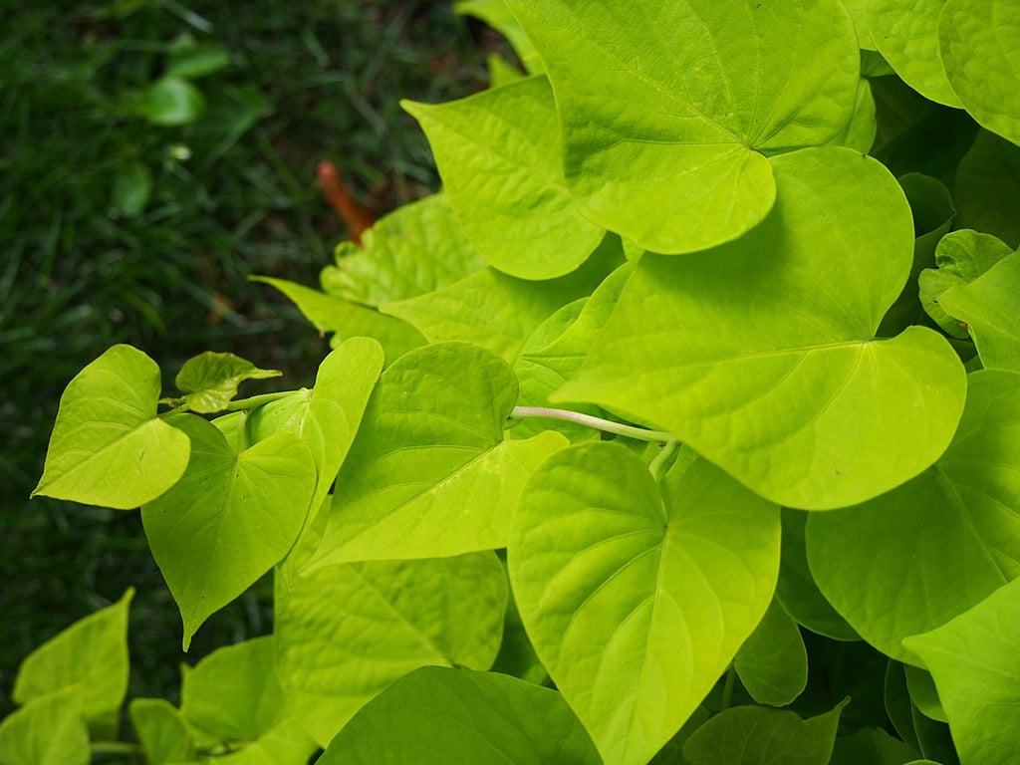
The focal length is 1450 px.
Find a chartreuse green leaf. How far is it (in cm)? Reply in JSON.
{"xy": [789, 344], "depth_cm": 37.4}
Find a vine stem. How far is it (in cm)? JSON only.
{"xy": [594, 422], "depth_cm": 41.6}
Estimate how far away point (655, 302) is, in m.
0.368
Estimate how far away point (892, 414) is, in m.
0.362
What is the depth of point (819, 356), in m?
0.375
